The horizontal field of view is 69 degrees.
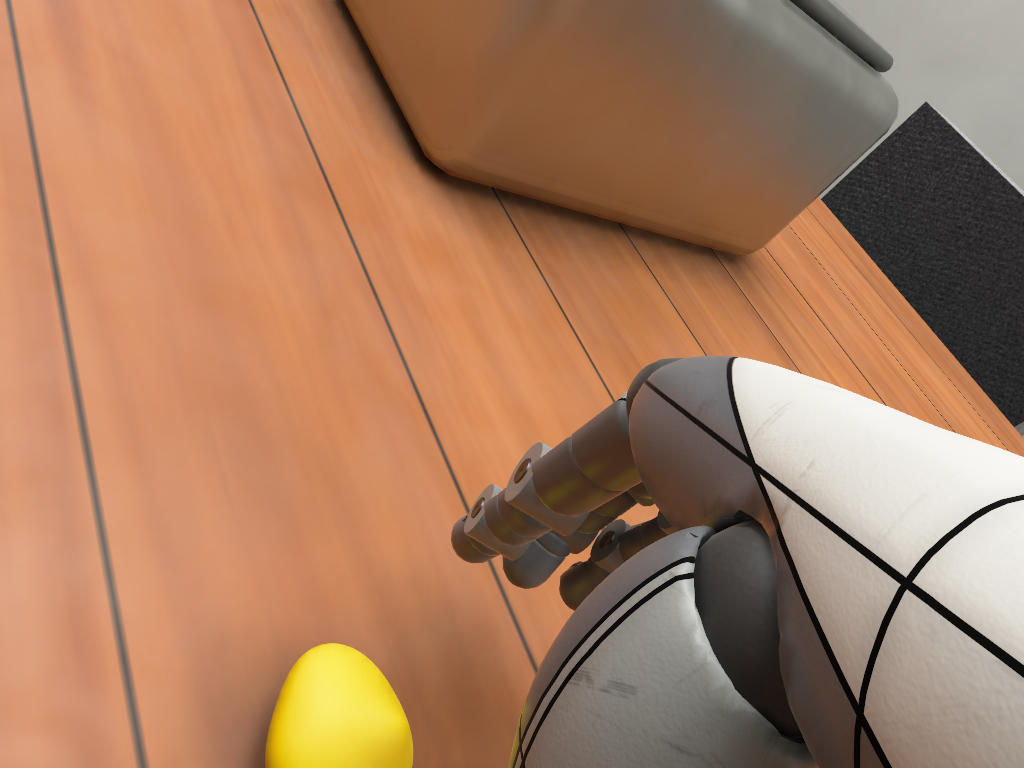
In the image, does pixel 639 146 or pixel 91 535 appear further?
pixel 639 146

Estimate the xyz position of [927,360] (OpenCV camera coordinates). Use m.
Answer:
(0.481, -0.027, 0.869)

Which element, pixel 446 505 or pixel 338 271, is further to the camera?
pixel 338 271

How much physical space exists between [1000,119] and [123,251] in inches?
74.68

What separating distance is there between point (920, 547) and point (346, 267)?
1.006 feet

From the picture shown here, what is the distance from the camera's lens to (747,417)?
0.326 feet

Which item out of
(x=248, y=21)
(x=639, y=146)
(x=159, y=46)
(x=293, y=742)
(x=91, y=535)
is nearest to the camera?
(x=293, y=742)

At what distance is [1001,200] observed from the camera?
3.643 ft

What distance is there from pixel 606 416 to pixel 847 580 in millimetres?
84

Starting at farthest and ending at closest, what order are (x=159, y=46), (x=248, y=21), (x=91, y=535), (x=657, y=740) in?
(x=248, y=21), (x=159, y=46), (x=91, y=535), (x=657, y=740)

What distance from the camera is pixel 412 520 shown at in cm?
27.3

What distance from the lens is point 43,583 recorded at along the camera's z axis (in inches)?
7.49

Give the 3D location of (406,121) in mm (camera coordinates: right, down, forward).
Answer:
(-66, -164, 470)

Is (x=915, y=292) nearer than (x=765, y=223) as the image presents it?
No

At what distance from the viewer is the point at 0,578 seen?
0.18 metres

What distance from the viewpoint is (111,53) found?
1.114 ft

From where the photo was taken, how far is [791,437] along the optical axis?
90 mm

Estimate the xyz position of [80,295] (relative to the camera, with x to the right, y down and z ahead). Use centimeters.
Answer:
(-14.4, -2.9, 25.0)

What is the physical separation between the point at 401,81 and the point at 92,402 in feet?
0.96

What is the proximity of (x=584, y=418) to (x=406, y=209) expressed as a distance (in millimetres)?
148

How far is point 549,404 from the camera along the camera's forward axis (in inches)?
14.54

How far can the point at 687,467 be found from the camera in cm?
10.5
